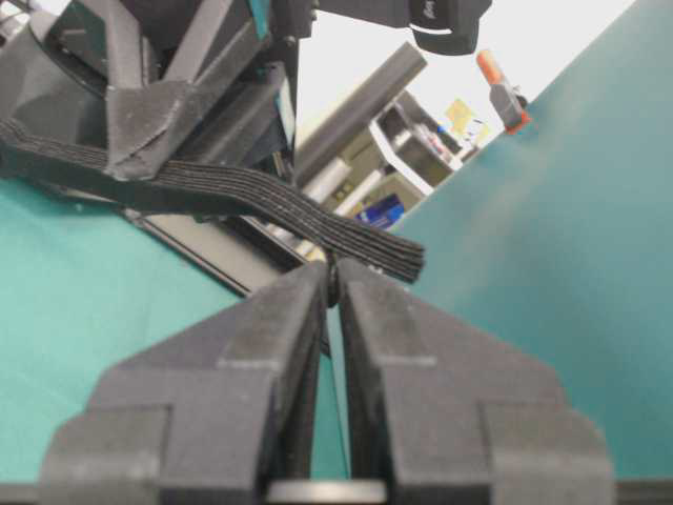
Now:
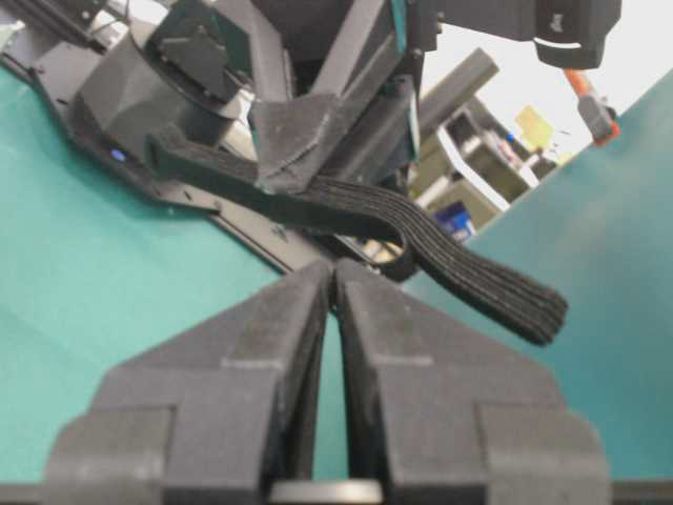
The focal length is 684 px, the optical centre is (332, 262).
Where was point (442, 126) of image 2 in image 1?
[374, 120]
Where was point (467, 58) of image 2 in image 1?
[397, 51]
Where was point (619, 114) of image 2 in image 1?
[530, 102]
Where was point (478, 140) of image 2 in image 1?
[409, 133]
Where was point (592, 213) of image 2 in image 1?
[506, 198]
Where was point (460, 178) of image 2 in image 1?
[392, 171]
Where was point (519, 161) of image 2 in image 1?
[450, 153]
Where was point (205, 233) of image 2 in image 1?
[116, 227]
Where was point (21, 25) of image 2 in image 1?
out of view
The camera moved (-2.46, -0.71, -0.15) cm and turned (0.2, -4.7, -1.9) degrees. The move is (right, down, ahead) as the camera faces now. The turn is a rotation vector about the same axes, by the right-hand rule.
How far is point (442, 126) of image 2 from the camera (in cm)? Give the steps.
Same point in image 1: (374, 120)
Lens distortion: small
With the camera's turn undone = (374, 120) rotated by (-0.2, 4.7, 1.9) degrees = (435, 124)
Parallax in x = 435 - 442 = -7 px, too small to triangulate
Depth ≈ 232.1 cm
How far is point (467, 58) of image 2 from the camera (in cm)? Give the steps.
Same point in image 1: (397, 51)
Lens distortion: small
With the camera's turn undone = (397, 51) rotated by (-0.2, 4.7, 1.9) degrees = (461, 54)
Parallax in x = 461 - 467 = -6 px, too small to triangulate
Depth ≈ 223.2 cm
